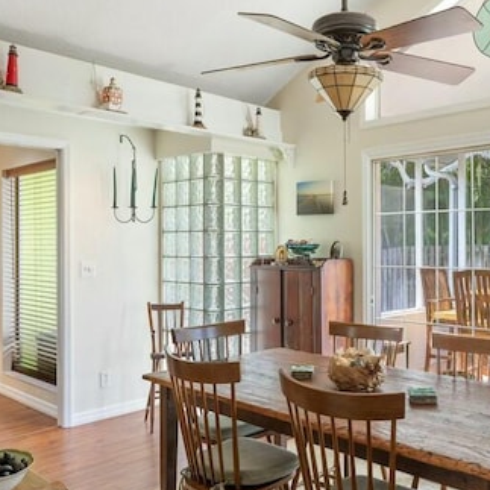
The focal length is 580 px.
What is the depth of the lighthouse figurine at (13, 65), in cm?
352.5
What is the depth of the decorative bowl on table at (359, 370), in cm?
234.4
